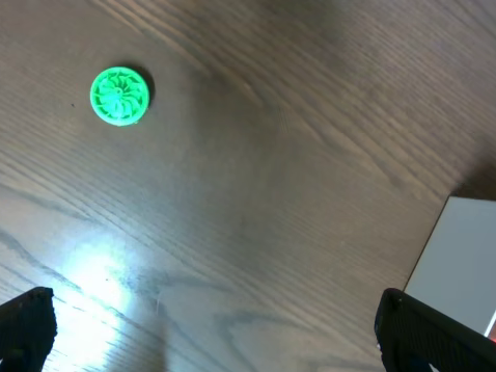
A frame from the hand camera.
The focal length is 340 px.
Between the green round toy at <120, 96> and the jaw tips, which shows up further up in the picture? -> The green round toy at <120, 96>.
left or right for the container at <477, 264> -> Right.
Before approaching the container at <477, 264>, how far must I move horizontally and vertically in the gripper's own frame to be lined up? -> Right: 24.5 centimeters / down: 12.5 centimeters.
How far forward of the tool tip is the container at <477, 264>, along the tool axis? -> Around 17.4 centimeters.
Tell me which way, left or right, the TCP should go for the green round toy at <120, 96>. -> Left.
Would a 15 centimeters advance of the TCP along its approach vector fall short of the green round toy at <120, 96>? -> Yes.
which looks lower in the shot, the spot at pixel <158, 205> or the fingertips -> The fingertips.
